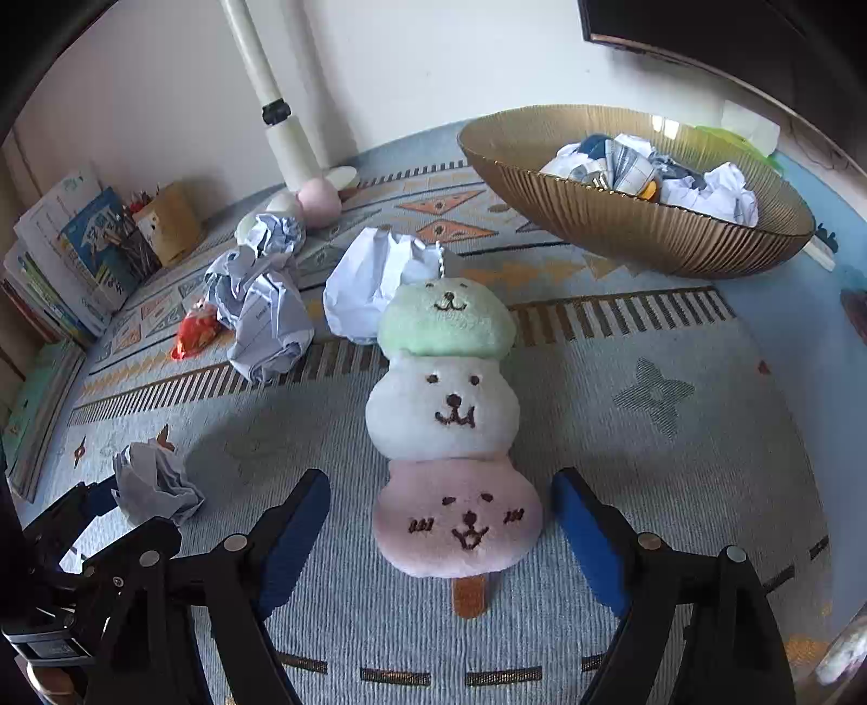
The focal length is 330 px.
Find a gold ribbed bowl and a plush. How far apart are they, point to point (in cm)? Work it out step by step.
Gold ribbed bowl: pixel (507, 145), depth: about 22.8 cm
Plush: pixel (440, 316), depth: about 11.7 cm
Offset across the image: about 18.9 cm
Depth offset = 22.8 - 11.7 = 11.1 cm
Straight-line distance = sqrt(offset across the image^2 + depth offset^2) = sqrt(18.9^2 + 11.1^2) = 21.9 cm
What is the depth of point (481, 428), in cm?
10.2
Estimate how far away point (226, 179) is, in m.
0.38
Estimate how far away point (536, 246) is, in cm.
20.4
